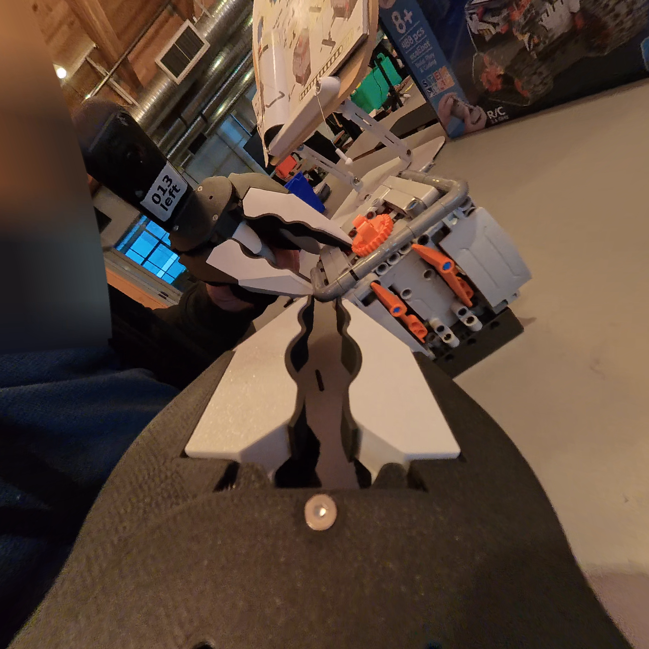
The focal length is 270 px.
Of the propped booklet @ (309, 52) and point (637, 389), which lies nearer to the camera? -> Point (637, 389) is closer to the camera.
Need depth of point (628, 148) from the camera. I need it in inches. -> I'd say 7.6 inches.
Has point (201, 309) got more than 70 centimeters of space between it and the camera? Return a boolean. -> false
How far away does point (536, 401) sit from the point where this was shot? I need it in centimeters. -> I'd say 14.6 centimeters.
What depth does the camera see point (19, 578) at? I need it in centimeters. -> Close to 14.1 centimeters.
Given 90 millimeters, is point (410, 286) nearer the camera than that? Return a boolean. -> false
